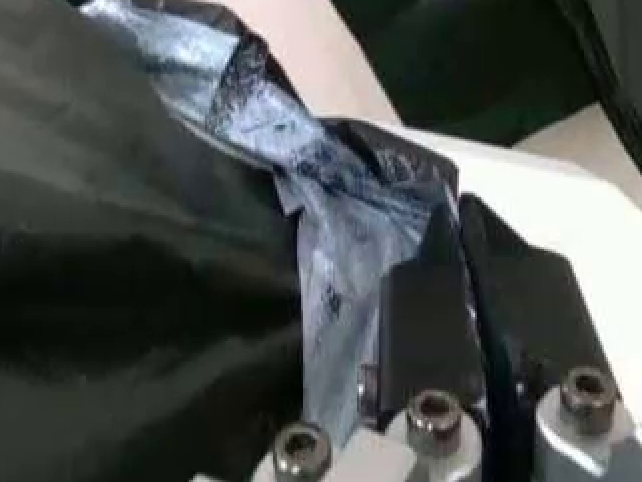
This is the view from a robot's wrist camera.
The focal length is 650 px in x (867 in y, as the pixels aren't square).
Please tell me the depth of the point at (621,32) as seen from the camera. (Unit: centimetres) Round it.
32 centimetres
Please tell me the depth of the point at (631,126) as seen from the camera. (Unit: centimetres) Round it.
32 centimetres
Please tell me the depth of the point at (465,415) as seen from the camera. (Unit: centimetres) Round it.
9 centimetres
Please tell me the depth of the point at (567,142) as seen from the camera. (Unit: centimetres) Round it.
50 centimetres
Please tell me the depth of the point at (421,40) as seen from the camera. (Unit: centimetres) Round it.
46 centimetres
